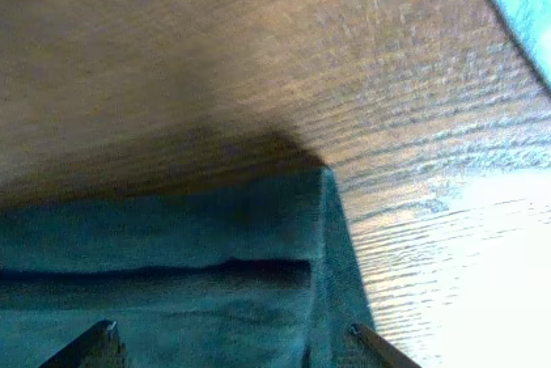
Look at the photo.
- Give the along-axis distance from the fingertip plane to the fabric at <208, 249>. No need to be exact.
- 0.04 m
